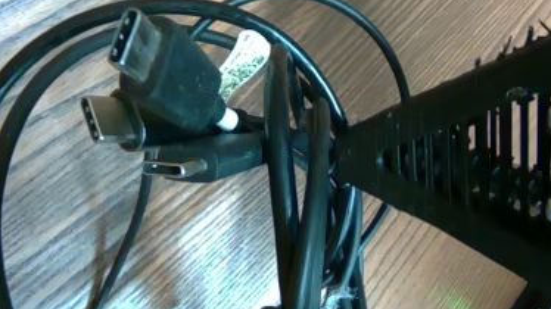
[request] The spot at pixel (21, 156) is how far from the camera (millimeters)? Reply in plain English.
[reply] The estimated depth of the spot at pixel (21, 156) from the camera is 166mm.
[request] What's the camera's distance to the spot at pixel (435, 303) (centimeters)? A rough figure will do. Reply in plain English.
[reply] The camera sees the spot at pixel (435, 303) at a depth of 31cm.
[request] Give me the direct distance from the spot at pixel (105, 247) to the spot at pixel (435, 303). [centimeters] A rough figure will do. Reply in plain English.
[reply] The spot at pixel (435, 303) lies at a distance from the spot at pixel (105, 247) of about 22cm.
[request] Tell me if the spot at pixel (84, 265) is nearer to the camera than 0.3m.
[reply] yep
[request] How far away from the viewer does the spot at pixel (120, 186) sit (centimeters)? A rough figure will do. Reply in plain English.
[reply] The range from the camera to the spot at pixel (120, 186) is 19cm.
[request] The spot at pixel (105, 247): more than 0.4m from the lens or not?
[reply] nope
